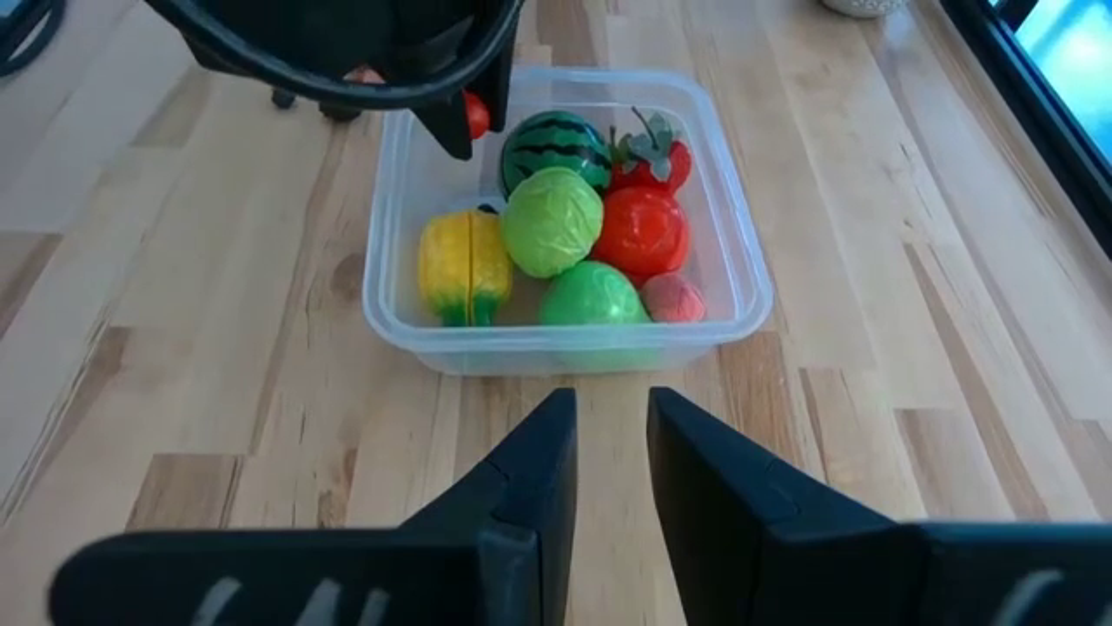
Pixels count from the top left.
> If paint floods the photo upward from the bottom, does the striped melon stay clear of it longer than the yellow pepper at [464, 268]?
Yes.
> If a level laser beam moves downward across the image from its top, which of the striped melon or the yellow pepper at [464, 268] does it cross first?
The striped melon.
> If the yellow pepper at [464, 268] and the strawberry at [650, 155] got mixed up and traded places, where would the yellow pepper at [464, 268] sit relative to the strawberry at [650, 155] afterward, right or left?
Right.
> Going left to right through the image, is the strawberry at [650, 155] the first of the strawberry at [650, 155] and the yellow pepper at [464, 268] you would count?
No.
